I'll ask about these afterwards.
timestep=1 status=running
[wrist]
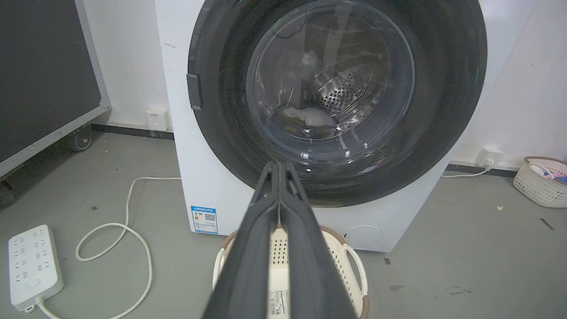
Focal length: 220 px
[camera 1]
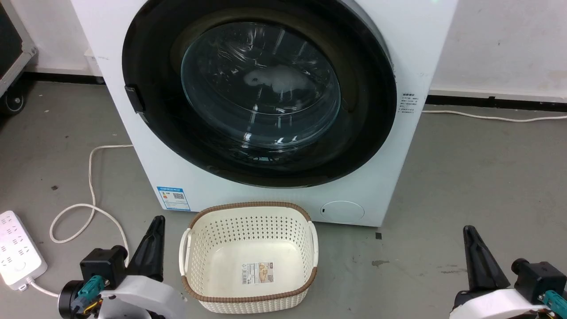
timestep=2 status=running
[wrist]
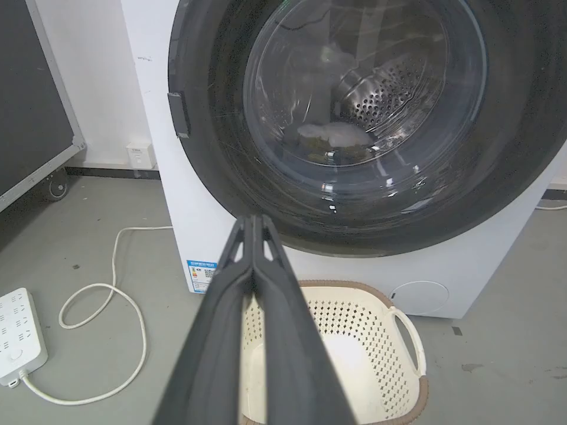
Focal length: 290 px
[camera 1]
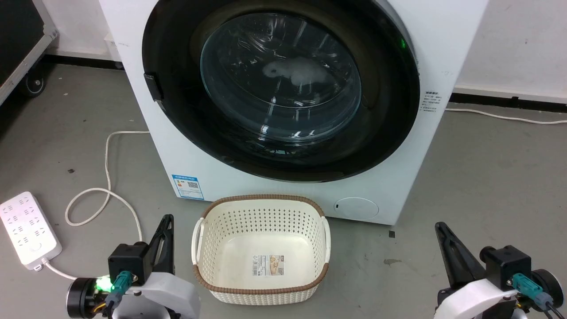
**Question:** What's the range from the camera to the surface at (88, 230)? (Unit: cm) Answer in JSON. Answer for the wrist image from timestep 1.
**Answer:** {"answer_cm": 66}

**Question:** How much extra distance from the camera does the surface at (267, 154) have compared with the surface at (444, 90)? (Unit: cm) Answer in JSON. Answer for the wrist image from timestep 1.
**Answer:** {"answer_cm": 11}

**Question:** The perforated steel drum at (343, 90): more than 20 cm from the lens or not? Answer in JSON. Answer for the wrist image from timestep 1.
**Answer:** {"answer": true}

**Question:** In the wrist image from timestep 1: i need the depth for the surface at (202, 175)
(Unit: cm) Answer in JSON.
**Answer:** {"answer_cm": 53}

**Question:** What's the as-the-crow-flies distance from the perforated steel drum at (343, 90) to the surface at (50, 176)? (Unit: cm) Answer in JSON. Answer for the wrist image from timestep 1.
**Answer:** {"answer_cm": 115}

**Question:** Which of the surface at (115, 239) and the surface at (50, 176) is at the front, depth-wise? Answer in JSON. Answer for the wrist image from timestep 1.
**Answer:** {"answer": "surface at (115, 239)"}

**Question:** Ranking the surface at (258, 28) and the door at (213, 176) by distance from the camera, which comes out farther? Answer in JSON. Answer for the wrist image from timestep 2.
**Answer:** {"answer": "door at (213, 176)"}

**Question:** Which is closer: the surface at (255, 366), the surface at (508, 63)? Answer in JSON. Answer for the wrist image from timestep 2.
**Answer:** {"answer": "surface at (508, 63)"}

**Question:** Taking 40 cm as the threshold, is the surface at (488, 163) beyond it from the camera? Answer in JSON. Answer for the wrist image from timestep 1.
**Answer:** {"answer": true}

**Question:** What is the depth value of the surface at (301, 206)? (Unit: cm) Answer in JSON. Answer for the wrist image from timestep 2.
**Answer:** {"answer_cm": 47}

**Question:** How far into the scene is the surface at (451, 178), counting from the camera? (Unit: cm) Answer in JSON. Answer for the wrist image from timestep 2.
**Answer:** {"answer_cm": 41}

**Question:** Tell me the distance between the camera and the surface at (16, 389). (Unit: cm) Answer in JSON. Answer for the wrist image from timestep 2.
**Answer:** {"answer_cm": 52}

